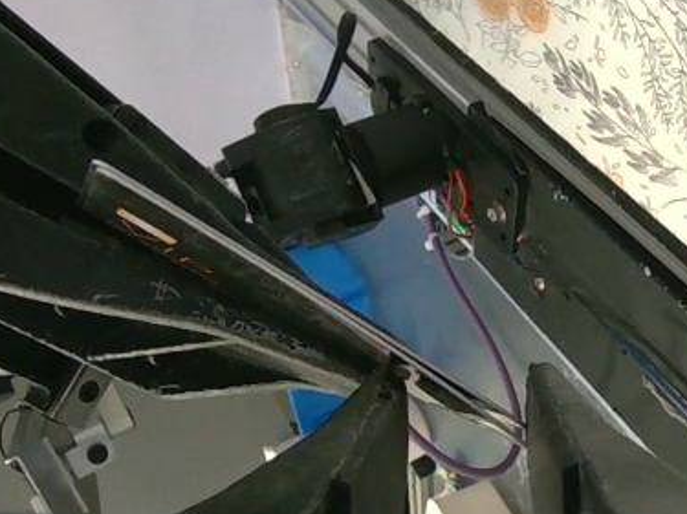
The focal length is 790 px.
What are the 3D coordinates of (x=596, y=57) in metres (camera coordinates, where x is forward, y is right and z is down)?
(0.381, 0.126, -0.100)

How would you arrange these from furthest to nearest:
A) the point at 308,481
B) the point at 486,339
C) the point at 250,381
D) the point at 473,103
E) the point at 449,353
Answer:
the point at 449,353, the point at 486,339, the point at 473,103, the point at 250,381, the point at 308,481

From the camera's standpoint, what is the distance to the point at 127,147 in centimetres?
17.9

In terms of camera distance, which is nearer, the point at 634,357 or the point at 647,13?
the point at 647,13

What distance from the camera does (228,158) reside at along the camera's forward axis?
1.673ft

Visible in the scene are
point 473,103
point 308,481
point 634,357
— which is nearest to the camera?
point 308,481

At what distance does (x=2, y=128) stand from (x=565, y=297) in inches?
14.85

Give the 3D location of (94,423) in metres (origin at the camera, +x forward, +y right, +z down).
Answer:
(0.962, -0.281, 0.192)

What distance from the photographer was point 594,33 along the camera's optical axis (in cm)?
37.7

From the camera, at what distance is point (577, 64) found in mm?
399

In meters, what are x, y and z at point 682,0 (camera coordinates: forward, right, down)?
(0.317, 0.142, -0.108)

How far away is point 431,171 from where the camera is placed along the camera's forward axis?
547 millimetres

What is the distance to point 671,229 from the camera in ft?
1.230

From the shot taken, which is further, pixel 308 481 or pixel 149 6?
pixel 149 6

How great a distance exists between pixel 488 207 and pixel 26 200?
0.382m

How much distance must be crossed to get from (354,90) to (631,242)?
1.126 feet

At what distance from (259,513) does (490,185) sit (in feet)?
1.495

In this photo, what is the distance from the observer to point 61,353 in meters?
0.219

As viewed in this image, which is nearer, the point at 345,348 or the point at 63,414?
the point at 345,348

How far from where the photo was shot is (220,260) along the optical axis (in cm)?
17.5

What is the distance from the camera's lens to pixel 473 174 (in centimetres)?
53.6

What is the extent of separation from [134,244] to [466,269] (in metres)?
0.461

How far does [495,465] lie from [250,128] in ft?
1.438
